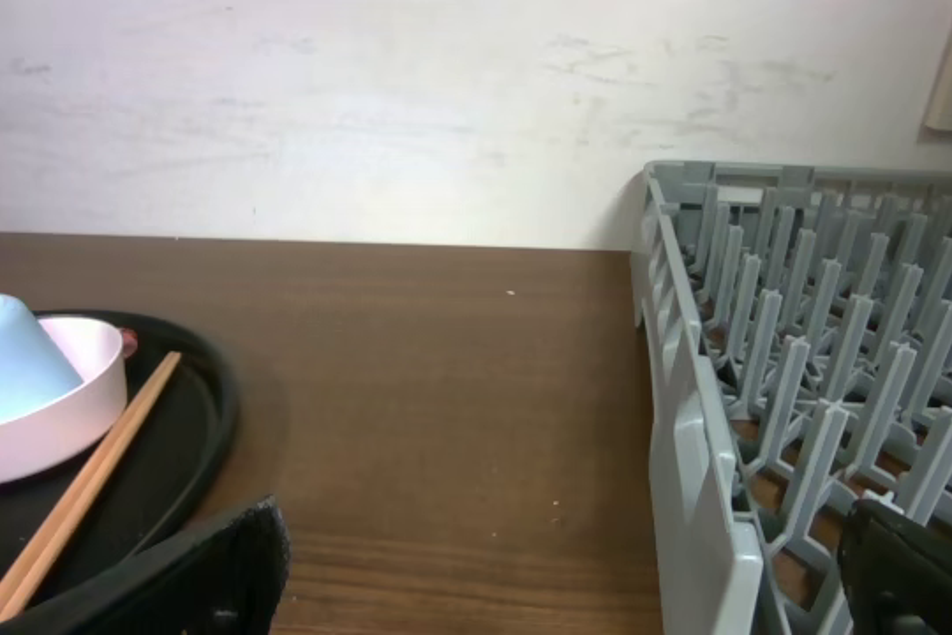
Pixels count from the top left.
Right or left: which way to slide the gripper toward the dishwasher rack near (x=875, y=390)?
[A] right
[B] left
[A] right

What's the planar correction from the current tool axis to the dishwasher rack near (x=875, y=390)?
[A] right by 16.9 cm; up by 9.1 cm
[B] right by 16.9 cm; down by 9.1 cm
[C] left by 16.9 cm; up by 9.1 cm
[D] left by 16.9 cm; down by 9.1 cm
[B] right by 16.9 cm; down by 9.1 cm

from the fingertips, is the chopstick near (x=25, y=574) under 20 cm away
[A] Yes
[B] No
[B] No

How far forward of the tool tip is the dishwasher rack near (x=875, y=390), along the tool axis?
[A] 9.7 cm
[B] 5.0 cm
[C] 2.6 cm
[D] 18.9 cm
[D] 18.9 cm

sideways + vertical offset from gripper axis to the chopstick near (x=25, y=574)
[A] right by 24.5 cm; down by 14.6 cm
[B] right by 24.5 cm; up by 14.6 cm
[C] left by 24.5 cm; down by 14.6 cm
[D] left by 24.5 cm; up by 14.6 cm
[C] left by 24.5 cm; down by 14.6 cm

